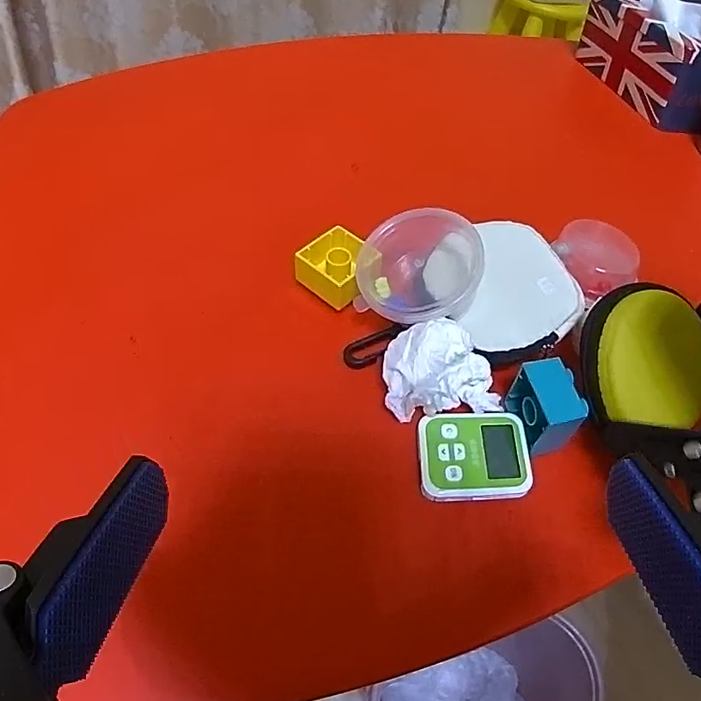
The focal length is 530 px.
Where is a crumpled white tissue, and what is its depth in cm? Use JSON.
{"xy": [435, 371], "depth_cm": 22.0}
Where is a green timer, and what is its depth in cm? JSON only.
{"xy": [475, 457], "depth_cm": 21.5}
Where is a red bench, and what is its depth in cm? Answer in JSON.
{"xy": [108, 283], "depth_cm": 26.6}
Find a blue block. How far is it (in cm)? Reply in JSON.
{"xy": [546, 405], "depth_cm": 20.9}
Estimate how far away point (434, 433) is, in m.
0.22
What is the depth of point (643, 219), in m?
0.35
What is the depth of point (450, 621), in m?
0.18
